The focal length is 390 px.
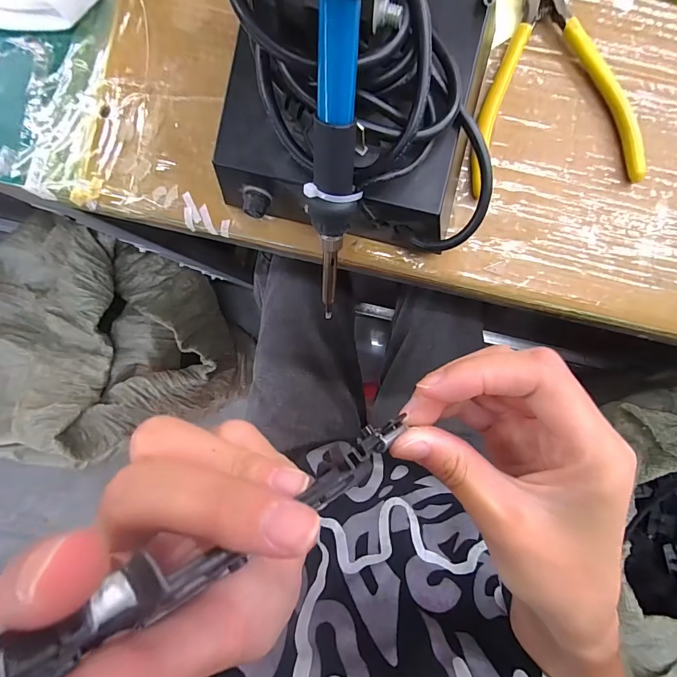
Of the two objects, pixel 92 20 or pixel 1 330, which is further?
pixel 1 330

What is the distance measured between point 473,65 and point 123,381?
76.4 cm

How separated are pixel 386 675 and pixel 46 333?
86.8cm

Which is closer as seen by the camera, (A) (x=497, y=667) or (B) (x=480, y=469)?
(B) (x=480, y=469)

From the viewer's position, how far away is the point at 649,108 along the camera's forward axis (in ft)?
0.76

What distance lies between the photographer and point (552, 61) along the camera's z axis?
239 millimetres

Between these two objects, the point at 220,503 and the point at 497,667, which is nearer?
the point at 220,503

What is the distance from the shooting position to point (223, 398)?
929 millimetres

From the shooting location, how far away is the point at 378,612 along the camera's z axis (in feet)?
0.88

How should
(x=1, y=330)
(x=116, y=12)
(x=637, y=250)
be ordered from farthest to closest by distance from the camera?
1. (x=1, y=330)
2. (x=116, y=12)
3. (x=637, y=250)

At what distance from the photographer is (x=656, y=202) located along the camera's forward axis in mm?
231

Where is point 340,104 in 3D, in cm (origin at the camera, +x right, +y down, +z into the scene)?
(0.2, -9.1, 15.4)

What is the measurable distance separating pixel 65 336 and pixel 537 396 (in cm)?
90.5

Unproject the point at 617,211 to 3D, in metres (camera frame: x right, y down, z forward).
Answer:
(0.180, -0.082, 0.234)

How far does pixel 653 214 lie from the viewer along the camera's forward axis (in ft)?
0.76

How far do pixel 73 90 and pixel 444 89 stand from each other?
242 millimetres

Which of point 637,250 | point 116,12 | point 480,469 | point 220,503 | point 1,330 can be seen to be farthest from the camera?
point 1,330

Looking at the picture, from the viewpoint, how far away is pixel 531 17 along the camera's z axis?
0.755 ft

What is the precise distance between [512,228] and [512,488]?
173mm

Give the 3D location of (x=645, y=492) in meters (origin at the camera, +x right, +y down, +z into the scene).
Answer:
(0.447, 0.224, 0.518)

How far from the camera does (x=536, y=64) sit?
0.24 m

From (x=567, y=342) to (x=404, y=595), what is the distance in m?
0.74

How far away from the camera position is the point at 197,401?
874 mm
